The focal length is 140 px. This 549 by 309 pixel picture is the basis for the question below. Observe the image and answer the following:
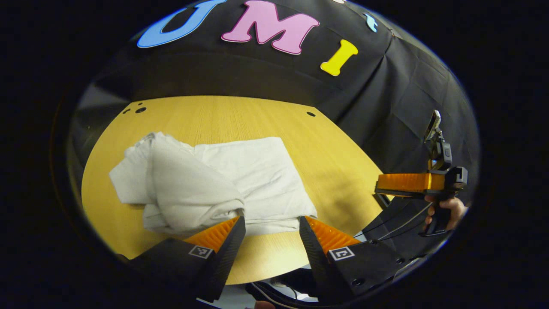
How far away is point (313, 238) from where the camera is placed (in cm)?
9.5

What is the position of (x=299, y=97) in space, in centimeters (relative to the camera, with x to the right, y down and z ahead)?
(12.7, -34.3, 63.1)

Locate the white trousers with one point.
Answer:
[240, 180]

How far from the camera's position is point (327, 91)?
624 mm

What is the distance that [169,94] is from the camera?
42.1 cm

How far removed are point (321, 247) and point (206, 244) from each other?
0.288 feet

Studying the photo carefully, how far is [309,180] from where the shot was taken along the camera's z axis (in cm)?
35.0

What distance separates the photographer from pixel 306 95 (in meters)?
0.627

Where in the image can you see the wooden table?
[334,146]

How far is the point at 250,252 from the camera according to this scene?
6.61 inches

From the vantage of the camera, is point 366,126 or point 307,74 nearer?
point 307,74

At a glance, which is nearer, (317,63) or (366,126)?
(317,63)

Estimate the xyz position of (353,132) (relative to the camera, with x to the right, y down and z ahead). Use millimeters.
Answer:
(588, -209, 893)

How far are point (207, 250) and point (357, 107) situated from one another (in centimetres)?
102.5

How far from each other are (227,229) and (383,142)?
114.2cm

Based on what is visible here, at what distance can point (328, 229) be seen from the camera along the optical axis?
10.9cm

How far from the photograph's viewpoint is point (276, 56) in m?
0.401

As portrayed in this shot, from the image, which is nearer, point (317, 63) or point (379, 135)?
point (317, 63)

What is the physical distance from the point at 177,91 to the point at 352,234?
851 millimetres
